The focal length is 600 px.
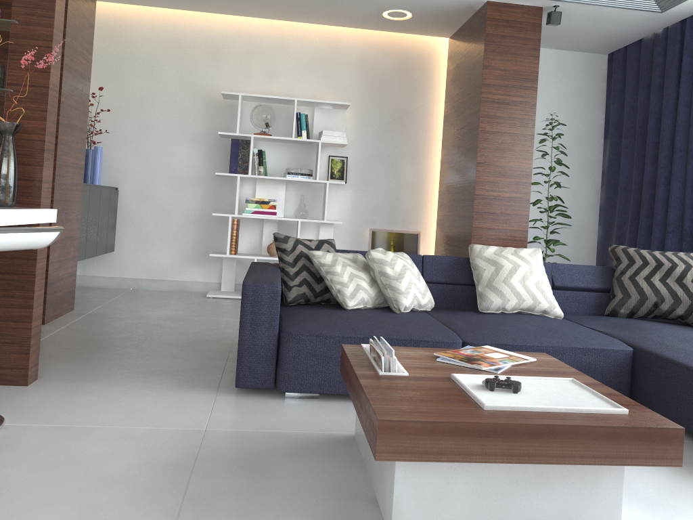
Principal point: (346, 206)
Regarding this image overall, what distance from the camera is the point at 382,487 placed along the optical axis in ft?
5.52

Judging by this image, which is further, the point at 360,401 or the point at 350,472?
the point at 350,472

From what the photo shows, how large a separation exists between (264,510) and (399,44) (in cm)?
482

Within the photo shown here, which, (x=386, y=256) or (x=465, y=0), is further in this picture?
(x=465, y=0)

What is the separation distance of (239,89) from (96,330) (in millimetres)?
2700

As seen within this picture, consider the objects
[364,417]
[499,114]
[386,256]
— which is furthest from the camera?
[499,114]

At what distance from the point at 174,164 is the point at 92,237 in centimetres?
109

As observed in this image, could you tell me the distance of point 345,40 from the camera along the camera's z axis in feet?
18.7

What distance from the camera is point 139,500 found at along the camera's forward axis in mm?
1656

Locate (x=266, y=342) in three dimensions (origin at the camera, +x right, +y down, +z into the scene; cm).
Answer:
(-35, 60, 263)

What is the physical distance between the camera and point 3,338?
2.54 m

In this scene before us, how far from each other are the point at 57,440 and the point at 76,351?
4.05 feet

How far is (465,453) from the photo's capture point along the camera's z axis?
4.81 feet

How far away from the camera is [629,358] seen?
279 cm

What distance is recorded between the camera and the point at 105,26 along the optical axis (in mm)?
5438

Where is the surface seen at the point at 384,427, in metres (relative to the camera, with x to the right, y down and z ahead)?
(0.09, 0.53, 1.44)

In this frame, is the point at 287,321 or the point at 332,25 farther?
the point at 332,25

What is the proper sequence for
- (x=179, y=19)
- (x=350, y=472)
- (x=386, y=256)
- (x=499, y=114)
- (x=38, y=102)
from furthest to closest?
(x=179, y=19) > (x=499, y=114) > (x=386, y=256) > (x=38, y=102) > (x=350, y=472)

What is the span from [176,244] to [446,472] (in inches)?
172

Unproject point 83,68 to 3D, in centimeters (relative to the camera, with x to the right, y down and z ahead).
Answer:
(-182, -96, 413)

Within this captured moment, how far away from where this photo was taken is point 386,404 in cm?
156

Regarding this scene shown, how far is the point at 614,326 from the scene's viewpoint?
3269 millimetres

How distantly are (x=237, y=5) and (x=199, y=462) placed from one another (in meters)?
4.17
